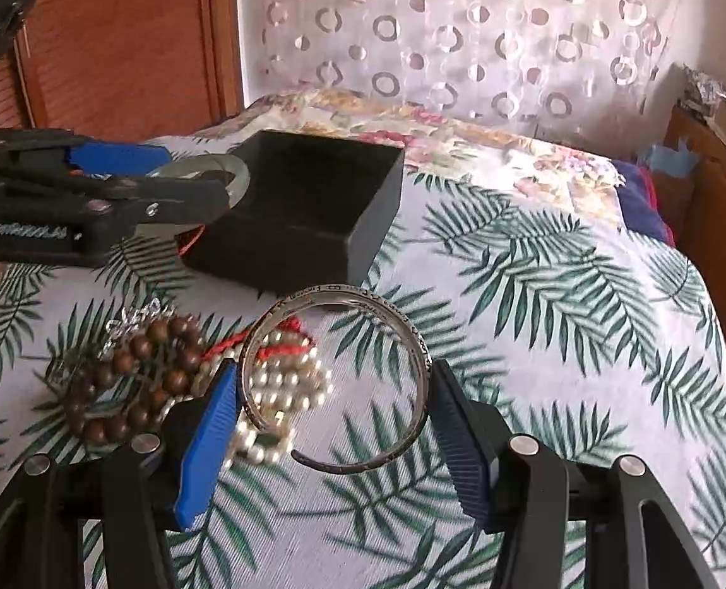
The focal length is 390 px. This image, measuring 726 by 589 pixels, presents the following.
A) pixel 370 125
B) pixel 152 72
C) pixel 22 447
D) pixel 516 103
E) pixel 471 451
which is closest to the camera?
pixel 471 451

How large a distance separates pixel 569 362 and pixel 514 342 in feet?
0.12

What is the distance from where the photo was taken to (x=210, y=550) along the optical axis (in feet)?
0.43

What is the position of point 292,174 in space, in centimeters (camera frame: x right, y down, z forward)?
(-4.7, -8.1, 25.3)

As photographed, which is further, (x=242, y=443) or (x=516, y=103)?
(x=516, y=103)

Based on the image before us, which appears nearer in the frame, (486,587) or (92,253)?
(92,253)

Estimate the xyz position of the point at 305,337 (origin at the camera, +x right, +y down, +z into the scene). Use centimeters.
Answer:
(-3.1, 2.4, 21.0)

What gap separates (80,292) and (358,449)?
229 millimetres

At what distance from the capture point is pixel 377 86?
1901 millimetres

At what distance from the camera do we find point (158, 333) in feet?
0.64

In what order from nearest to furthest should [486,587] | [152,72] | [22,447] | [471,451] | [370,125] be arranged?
[471,451]
[486,587]
[22,447]
[152,72]
[370,125]

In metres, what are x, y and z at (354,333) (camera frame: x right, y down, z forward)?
(-0.005, 0.022, 0.224)

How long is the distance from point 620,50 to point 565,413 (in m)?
2.04

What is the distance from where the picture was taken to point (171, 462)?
0.07 metres

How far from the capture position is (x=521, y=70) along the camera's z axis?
1.60 m

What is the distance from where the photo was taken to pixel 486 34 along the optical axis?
1.54m

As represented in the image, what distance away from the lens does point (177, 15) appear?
0.88m

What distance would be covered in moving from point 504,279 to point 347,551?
0.20 m

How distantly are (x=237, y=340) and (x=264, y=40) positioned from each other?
2.29 m

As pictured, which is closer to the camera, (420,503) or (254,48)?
(420,503)

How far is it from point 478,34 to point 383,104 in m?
0.79

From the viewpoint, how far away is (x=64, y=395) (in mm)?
176

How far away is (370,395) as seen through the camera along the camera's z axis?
0.642 ft
